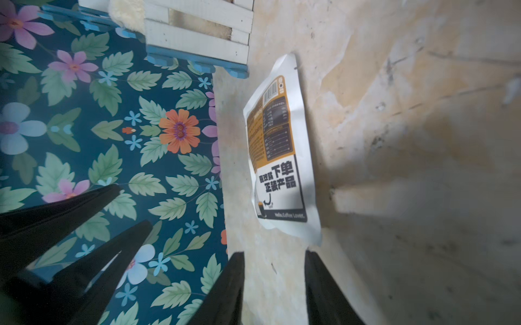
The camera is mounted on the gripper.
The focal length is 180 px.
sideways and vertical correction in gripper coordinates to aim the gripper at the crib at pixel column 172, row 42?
In the end effector's frame, pointing the fingers straight at the crib at pixel column 172, row 42 calls for a shift of 3.8 in left and 4.1 in up.
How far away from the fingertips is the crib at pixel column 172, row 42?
The fingertips are 8.0 in from the crib at pixel column 172, row 42.
